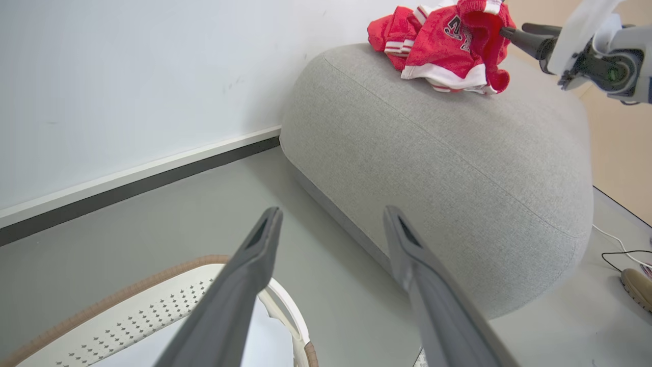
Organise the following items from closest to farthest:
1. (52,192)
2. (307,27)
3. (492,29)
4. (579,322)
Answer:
(492,29), (52,192), (307,27), (579,322)

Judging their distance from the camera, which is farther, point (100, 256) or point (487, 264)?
point (100, 256)

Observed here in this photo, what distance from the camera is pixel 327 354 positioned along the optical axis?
0.421 meters

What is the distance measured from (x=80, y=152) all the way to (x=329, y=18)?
1.840 ft

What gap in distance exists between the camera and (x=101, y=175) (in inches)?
17.25

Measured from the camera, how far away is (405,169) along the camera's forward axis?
0.377 metres

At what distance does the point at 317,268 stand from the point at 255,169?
0.310 m

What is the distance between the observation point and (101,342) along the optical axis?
284 millimetres

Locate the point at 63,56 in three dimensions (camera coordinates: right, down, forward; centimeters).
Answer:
(-34.3, -17.8, 30.0)

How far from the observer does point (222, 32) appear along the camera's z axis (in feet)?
1.394

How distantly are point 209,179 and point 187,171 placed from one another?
0.049 meters

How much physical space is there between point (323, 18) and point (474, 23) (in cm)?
33.9

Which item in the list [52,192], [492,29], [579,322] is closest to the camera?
[492,29]

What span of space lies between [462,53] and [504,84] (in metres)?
0.109

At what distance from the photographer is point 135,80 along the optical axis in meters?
0.380

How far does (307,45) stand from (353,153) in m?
0.331

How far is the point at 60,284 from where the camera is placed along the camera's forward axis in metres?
0.375

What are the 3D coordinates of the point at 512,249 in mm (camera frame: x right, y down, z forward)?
(247, 75, 325)

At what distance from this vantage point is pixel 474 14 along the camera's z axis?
33.5 centimetres

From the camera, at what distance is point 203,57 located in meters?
0.432

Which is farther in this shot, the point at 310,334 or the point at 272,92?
the point at 272,92

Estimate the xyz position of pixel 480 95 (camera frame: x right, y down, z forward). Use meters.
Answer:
(0.266, -0.172, 0.427)
